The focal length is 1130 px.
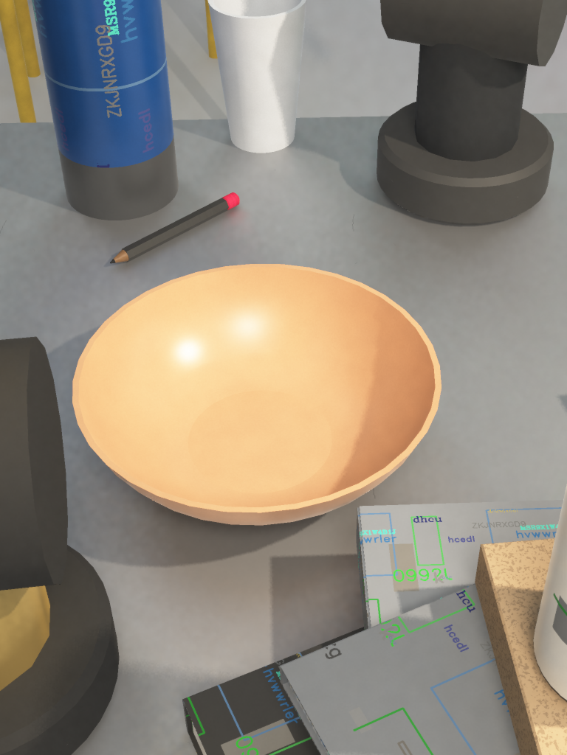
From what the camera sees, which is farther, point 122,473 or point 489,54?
point 489,54

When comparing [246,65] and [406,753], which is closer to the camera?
[406,753]

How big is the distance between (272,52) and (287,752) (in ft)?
1.551

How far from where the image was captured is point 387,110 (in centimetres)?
220.5

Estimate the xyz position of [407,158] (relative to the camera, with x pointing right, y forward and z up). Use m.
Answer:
(0.079, 0.725, 0.141)

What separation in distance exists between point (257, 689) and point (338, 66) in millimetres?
2047

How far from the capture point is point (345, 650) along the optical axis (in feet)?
1.393

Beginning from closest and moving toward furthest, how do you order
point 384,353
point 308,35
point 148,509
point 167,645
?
1. point 167,645
2. point 148,509
3. point 384,353
4. point 308,35

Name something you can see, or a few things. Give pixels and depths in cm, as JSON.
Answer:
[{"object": "pencil", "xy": [176, 228], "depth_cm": 72.0}]

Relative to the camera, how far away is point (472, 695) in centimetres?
40.9

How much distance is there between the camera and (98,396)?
0.565 meters

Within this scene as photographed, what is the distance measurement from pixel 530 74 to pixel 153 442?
1932 mm

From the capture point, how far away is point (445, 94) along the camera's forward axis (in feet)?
2.285

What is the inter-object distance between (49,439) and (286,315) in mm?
237

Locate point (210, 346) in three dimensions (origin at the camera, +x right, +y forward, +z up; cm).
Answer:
(-4.0, 61.9, 1.7)

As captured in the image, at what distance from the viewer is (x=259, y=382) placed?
61.5cm

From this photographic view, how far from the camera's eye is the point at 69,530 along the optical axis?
54.7cm

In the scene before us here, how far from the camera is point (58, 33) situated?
65.9 cm
